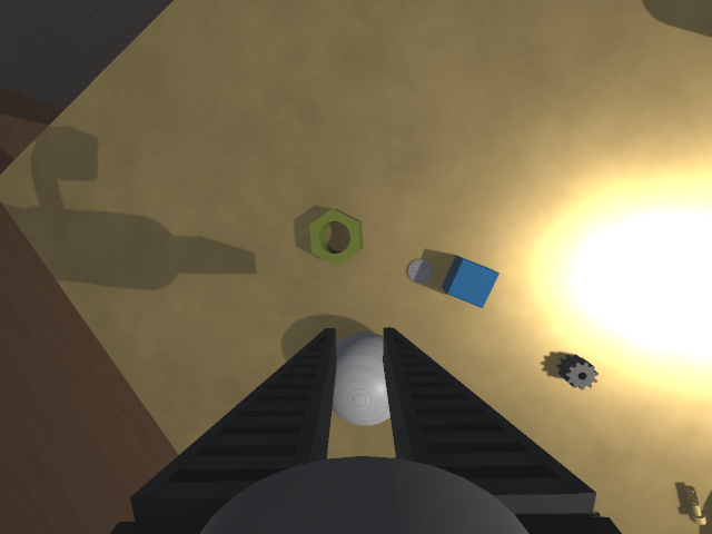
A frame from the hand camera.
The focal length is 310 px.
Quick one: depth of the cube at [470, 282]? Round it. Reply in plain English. Relative to the camera, the cube at [470, 282] sits at a depth of 22 cm.
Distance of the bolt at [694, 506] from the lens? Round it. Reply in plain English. Relative to the camera, the bolt at [694, 506] sits at a depth of 24 cm.
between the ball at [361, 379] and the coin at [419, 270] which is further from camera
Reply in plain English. Of the ball at [361, 379] and the coin at [419, 270], the one sitting further away is the coin.
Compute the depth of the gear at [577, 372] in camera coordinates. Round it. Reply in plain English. Seen from the camera, the gear at [577, 372] lies at a depth of 23 cm.
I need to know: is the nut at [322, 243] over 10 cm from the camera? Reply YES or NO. YES
